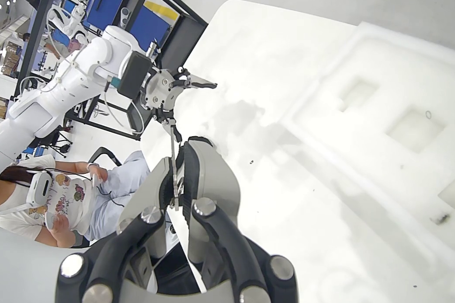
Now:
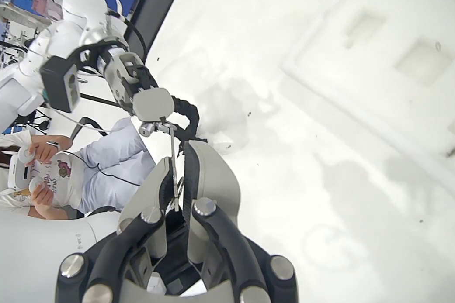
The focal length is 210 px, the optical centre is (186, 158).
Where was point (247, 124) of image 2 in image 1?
[249, 171]
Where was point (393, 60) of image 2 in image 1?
[384, 126]
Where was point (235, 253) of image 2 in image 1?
on the gripper
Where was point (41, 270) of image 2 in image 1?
[41, 297]
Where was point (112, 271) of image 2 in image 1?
on the gripper
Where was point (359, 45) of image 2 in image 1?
[352, 109]
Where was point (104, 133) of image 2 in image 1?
[118, 163]
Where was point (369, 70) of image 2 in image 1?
[362, 133]
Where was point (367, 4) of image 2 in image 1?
[360, 72]
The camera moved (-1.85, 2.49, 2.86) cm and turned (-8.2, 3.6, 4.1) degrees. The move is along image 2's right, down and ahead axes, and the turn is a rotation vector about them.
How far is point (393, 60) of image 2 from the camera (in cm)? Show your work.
Match in image 1: (384, 126)
Lens distortion: too large to triangulate
Depth by eye ≈ 24.8 cm
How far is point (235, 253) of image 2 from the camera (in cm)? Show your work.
Match in image 1: it moves with the camera, so can't triangulate
Depth by eye ≈ 6.9 cm
